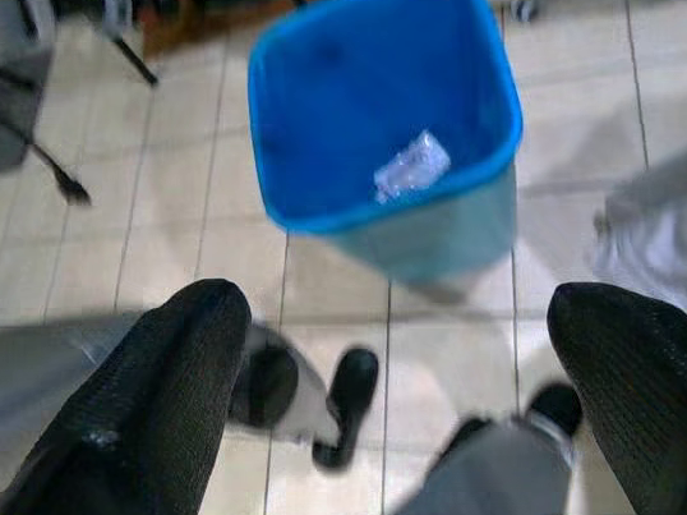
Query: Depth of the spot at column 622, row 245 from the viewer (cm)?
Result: ~32.1cm.
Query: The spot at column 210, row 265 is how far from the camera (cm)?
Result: ~92.6cm.
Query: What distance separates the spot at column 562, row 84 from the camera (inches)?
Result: ~30.0in.
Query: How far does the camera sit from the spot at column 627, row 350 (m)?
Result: ~0.074m.
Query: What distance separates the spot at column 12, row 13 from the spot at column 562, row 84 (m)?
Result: ~0.726m.
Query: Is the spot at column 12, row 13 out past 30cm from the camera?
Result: No.
